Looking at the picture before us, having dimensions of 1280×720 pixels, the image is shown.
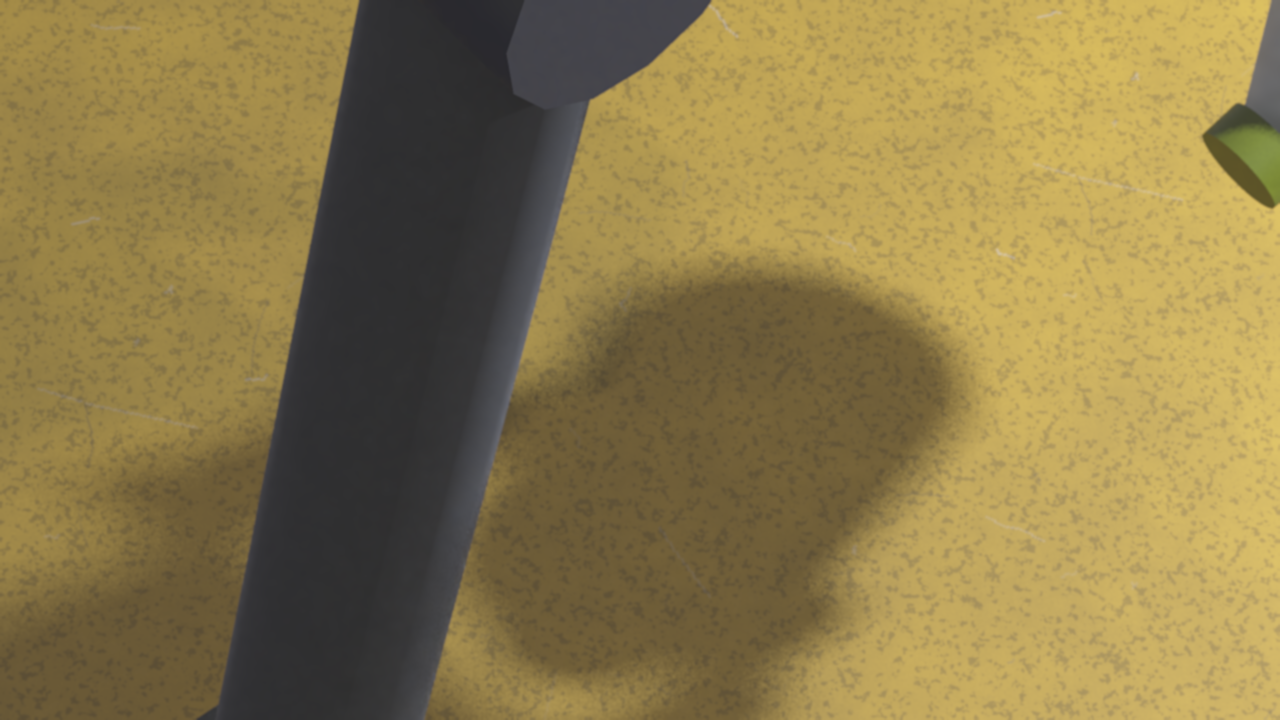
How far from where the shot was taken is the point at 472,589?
1.283m

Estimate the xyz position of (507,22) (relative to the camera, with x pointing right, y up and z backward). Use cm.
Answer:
(-2.4, 6.2, -73.9)

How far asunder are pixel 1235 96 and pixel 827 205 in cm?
16.2

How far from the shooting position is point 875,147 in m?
1.409

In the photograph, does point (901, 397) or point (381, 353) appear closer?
point (381, 353)

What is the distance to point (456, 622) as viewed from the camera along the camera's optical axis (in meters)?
1.275

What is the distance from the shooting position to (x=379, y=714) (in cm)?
94.7

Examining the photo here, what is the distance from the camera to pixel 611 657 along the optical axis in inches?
50.15

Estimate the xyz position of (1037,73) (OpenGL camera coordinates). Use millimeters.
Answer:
(142, 102, -1438)

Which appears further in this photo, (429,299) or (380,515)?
(380,515)

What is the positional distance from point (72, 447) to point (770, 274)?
245mm

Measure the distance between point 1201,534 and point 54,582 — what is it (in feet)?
1.226

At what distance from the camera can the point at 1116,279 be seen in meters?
1.387

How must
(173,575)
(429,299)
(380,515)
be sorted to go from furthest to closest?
(173,575) > (380,515) > (429,299)

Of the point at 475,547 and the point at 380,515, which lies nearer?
the point at 380,515

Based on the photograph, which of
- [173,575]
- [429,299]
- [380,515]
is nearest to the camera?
[429,299]

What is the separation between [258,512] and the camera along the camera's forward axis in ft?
3.037

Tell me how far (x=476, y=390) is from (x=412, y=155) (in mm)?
76

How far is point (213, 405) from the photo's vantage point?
1313 millimetres

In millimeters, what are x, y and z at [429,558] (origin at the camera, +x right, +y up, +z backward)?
(-47, -44, -903)

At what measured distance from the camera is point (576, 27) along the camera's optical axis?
0.755 m

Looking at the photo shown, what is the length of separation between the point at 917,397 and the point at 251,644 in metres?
0.447

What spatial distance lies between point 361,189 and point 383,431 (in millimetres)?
68
